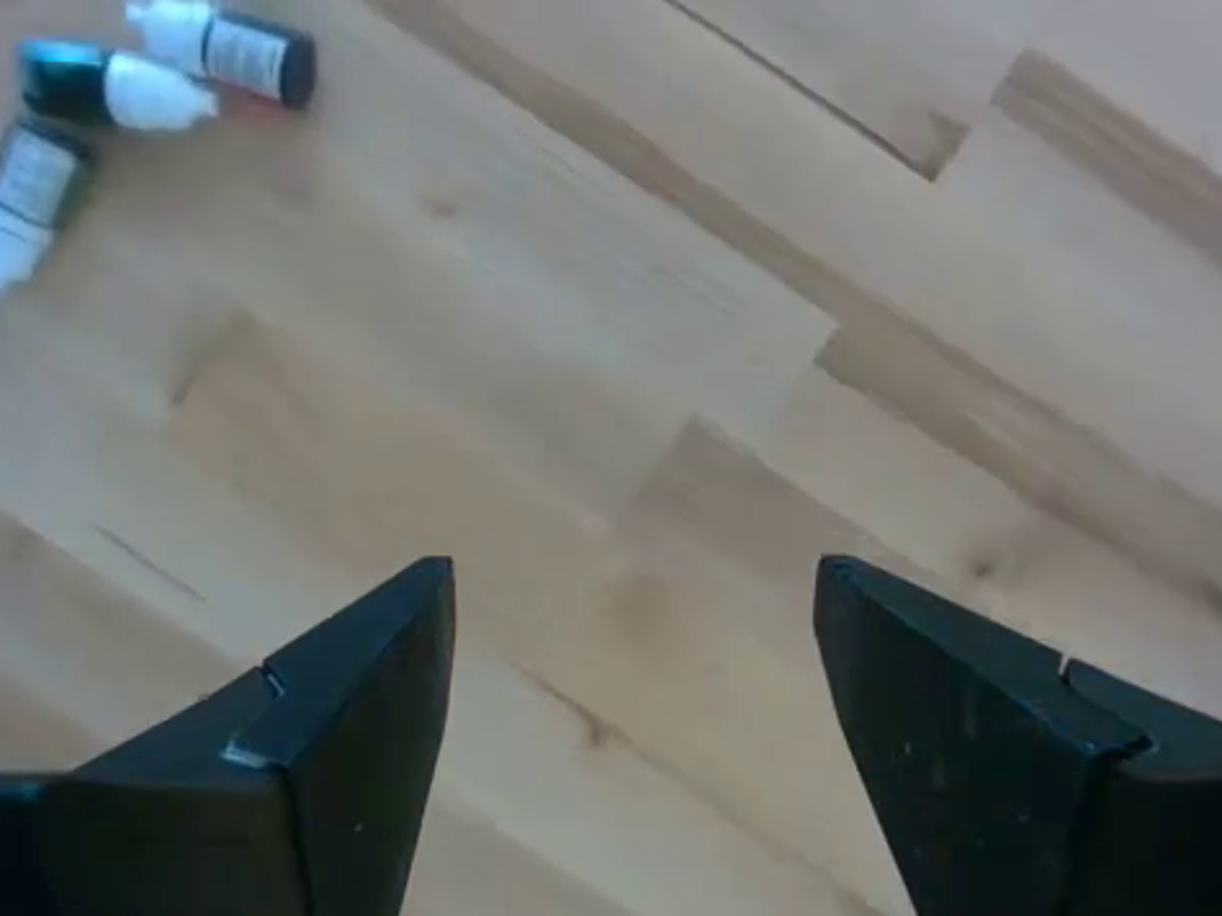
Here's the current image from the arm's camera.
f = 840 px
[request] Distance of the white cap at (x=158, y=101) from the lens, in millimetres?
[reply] Approximately 214 millimetres.
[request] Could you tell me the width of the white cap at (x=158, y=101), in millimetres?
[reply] I'd put it at 16 millimetres.
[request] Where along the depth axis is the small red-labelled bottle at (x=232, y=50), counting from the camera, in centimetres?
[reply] Somewhere near 21.5 centimetres.
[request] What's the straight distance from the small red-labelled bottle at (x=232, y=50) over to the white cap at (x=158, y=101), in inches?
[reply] Best guess: 0.9 inches.
